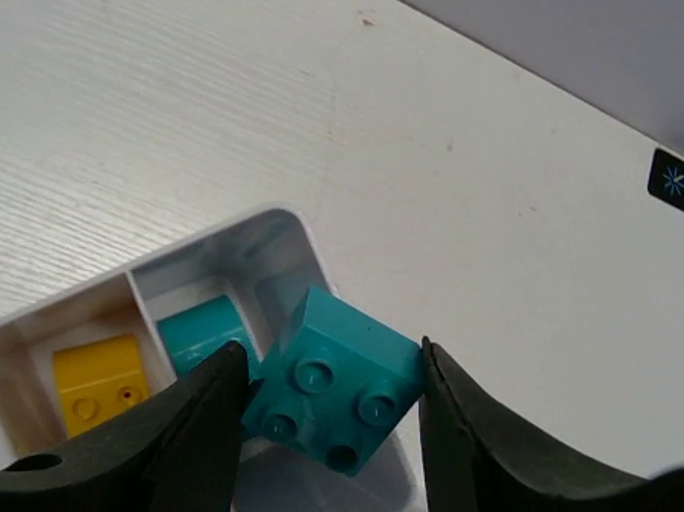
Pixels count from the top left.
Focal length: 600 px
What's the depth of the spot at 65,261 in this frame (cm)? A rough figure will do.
It's about 27 cm away.

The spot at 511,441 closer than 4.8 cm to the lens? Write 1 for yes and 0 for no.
0

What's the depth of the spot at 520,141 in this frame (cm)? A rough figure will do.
Looks like 35 cm.

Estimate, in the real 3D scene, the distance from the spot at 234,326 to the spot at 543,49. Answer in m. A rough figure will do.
Close to 0.25 m.

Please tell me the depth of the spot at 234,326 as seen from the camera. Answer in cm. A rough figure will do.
Around 21 cm.

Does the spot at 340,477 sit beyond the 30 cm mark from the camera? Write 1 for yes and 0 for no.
0

